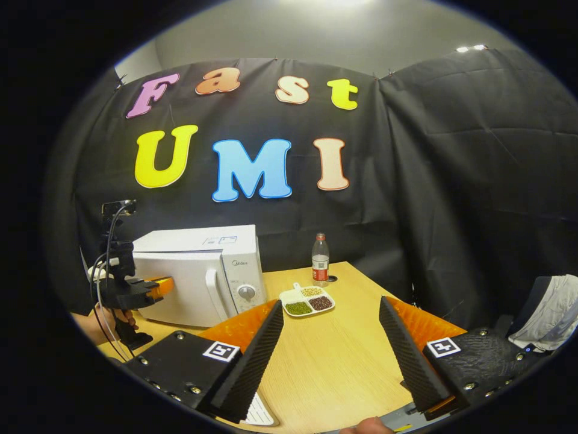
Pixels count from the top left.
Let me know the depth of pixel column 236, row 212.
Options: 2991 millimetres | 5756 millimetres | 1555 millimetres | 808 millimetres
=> 808 millimetres
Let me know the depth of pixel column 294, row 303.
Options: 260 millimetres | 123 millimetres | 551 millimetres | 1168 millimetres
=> 551 millimetres
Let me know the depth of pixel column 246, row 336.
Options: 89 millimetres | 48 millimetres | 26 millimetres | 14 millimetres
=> 89 millimetres
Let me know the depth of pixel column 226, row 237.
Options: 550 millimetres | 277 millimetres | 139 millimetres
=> 550 millimetres
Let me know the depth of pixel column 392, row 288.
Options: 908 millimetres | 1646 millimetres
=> 908 millimetres
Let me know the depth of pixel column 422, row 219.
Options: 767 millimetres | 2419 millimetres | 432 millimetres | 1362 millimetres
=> 767 millimetres
